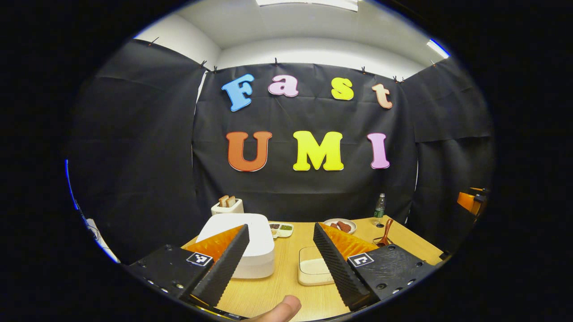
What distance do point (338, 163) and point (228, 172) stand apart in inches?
30.57

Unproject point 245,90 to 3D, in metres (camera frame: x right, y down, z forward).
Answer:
(-0.330, -0.654, 0.956)

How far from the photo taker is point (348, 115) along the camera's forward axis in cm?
95.7

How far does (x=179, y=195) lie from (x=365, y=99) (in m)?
1.629

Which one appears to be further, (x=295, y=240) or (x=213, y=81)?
(x=213, y=81)

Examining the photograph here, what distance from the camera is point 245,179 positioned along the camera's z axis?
37.25 inches

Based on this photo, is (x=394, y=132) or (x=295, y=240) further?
(x=394, y=132)

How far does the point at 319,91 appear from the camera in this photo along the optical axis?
0.956m

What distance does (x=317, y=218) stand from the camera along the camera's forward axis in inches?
36.43

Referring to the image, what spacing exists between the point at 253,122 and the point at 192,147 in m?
0.521

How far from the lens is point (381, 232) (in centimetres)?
58.6

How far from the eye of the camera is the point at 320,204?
928mm

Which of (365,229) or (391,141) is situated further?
(391,141)

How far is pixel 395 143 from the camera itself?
0.915m

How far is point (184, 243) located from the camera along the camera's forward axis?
2.148 ft

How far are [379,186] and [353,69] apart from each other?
120.1cm

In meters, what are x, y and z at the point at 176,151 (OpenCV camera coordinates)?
(-0.733, -0.084, 0.733)

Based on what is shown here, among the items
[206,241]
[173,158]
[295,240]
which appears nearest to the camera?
[206,241]

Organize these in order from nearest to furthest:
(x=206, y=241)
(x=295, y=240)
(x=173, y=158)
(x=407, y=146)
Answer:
(x=206, y=241), (x=295, y=240), (x=173, y=158), (x=407, y=146)

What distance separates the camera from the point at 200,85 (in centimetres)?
89.4

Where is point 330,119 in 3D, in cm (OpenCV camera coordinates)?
(31.4, -35.8, 96.1)

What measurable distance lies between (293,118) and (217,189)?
797 mm

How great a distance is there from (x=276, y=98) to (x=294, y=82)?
212 millimetres
